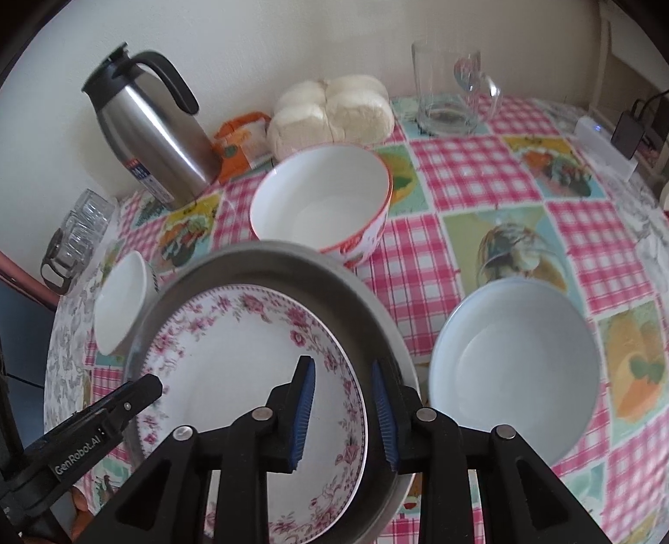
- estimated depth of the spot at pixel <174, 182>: 32 centimetres
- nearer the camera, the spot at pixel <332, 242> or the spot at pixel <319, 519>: the spot at pixel <319, 519>
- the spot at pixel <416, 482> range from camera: 13 centimetres
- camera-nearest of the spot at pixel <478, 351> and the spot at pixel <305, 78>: the spot at pixel <478, 351>
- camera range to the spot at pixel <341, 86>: 27 centimetres
